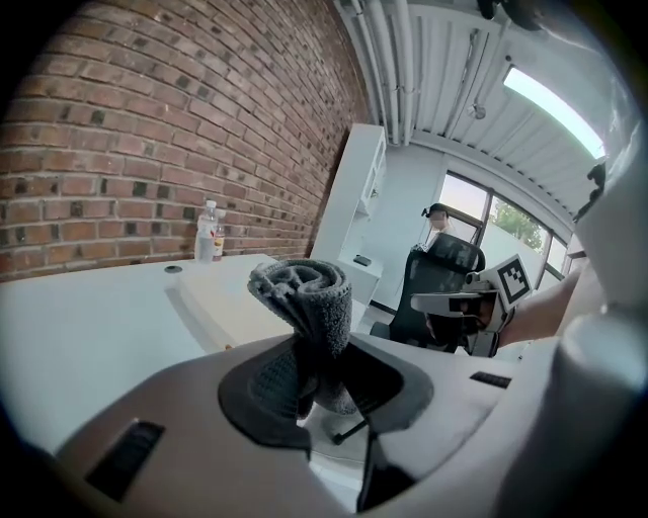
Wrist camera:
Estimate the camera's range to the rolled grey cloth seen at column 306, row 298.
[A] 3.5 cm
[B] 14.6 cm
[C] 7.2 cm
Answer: C
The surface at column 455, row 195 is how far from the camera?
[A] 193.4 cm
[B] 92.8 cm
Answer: A
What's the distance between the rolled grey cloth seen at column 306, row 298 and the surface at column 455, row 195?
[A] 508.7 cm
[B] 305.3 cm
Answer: B
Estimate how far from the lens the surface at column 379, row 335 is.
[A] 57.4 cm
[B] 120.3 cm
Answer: A
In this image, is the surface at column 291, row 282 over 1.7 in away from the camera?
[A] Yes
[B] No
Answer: A
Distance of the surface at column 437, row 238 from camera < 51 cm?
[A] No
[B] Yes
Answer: A
